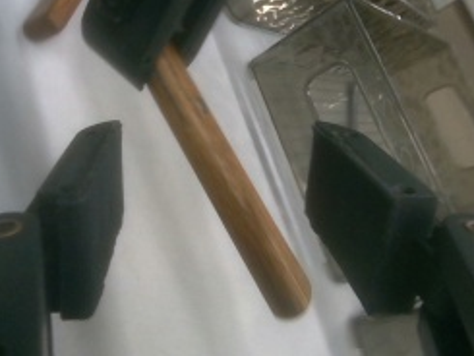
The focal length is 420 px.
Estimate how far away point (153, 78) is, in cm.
11.9
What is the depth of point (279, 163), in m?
0.26
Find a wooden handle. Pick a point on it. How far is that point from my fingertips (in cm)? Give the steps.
Where the fingertips would meet: pixel (210, 148), depth ≈ 11.2 cm
Wooden handle: pixel (269, 260), depth ≈ 10.8 cm
Ahead = object depth − fingertip depth = 10.8 − 11.2 = -0.4 cm
Right of the fingertips ≈ 1.5 cm
Down from the fingertips ≈ 2.8 cm
Distance = √(ahead² + right² + down²) = √((-0.4)² + 1.5² + 2.8²) = 3.2 cm
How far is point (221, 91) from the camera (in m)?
0.25
